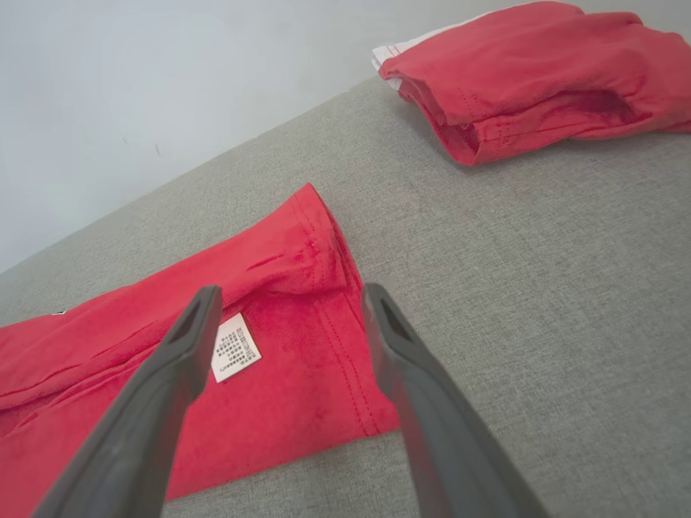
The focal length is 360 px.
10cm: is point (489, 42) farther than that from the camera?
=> yes
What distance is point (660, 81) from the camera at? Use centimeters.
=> 19.5cm
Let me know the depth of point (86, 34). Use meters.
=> 0.432m
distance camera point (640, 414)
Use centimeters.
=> 12.7cm
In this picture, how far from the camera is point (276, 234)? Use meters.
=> 0.209m
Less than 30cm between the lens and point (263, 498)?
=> yes
